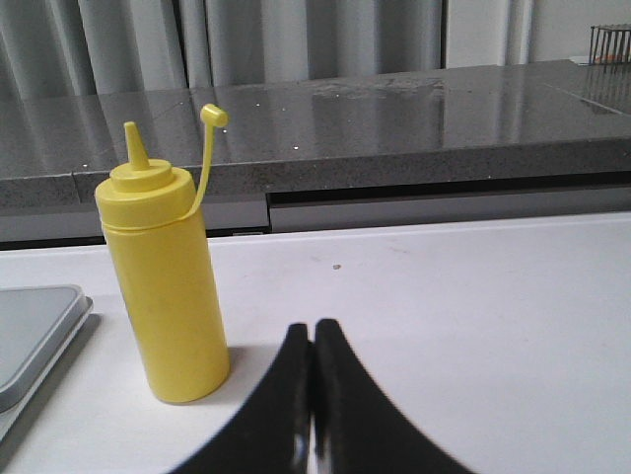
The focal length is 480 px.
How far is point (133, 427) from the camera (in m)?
0.346
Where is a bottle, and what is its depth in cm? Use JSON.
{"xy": [163, 286], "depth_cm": 31.6}
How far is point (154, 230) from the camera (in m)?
0.300
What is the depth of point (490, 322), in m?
0.419
